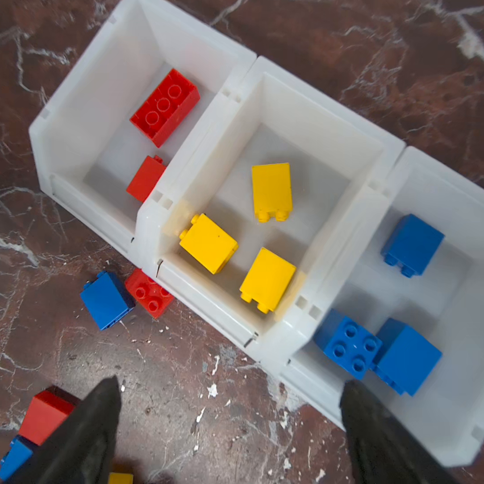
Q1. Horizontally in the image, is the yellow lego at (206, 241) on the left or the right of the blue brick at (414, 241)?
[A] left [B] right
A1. A

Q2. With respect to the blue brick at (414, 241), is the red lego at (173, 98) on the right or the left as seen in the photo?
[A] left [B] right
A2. A

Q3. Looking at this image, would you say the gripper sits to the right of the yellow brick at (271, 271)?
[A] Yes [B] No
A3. B

